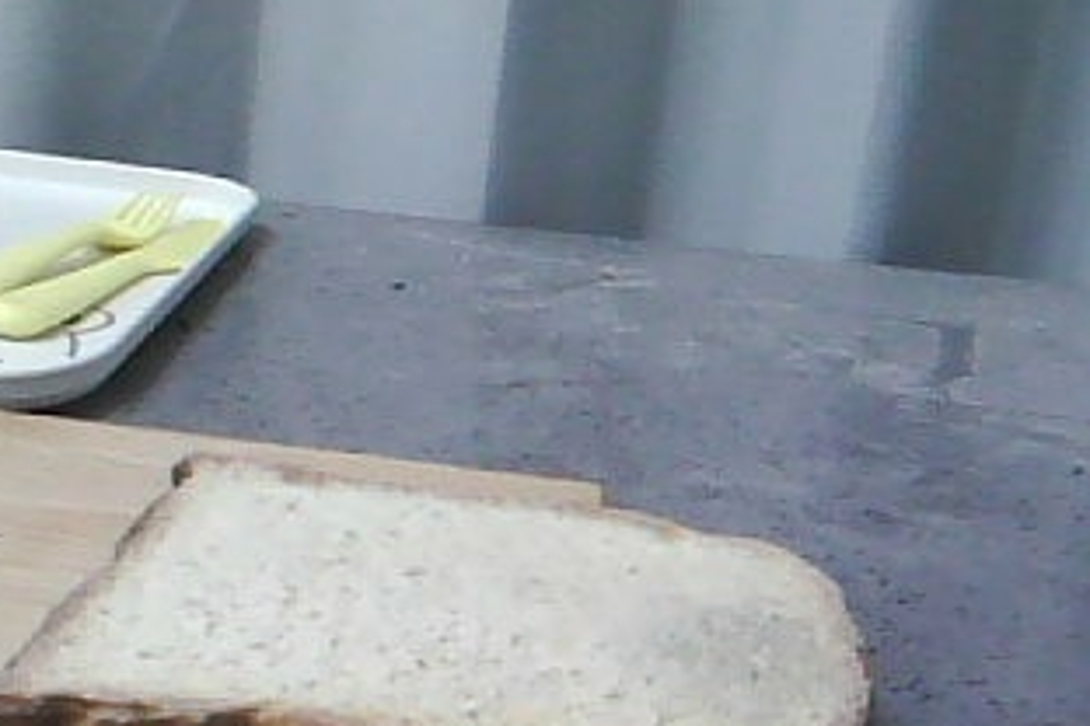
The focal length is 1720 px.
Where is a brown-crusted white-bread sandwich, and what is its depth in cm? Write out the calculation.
Position in the image: (539, 682)
Edge pixels: (47, 619), (864, 724)
Apparent size = √((864 - 47)² + (724 - 619)²) = 824 px
Real size ≈ 13.6 cm
Depth = focal length · real size / apparent size = 1720 · 13.6 / 824 = 28.4 cm
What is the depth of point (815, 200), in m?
0.743
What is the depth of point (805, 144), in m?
0.736
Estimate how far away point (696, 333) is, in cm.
60.6
